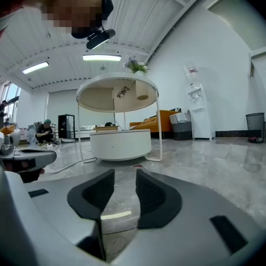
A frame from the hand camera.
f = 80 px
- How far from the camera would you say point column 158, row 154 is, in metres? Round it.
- Roughly 0.57 metres.
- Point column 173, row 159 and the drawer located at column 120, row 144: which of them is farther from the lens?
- Point column 173, row 159.
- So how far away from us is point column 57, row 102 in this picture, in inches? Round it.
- Roughly 104 inches.
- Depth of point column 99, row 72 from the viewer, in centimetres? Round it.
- Roughly 270 centimetres.
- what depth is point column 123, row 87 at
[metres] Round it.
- Roughly 0.42 metres.
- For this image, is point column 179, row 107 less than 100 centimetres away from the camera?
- No.
